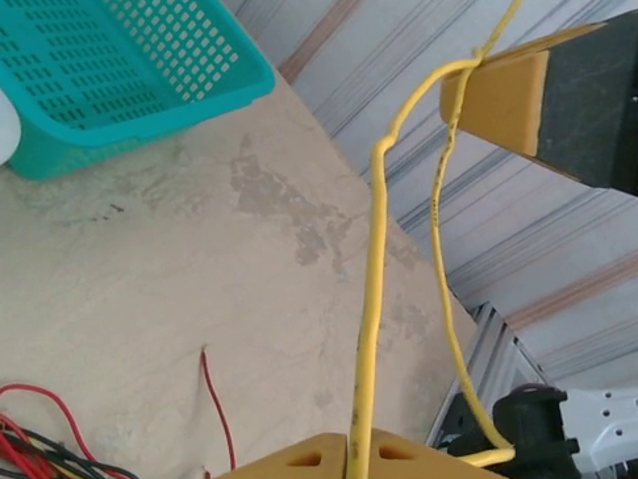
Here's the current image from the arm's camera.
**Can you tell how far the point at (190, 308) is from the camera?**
Its depth is about 45 cm.

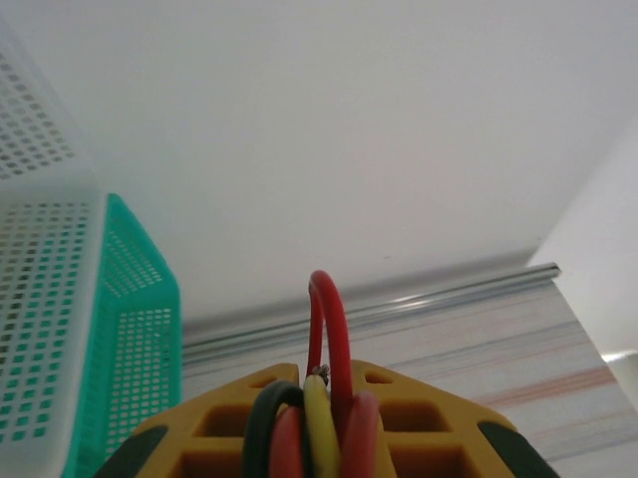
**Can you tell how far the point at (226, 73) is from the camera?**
Its depth is about 47 cm.

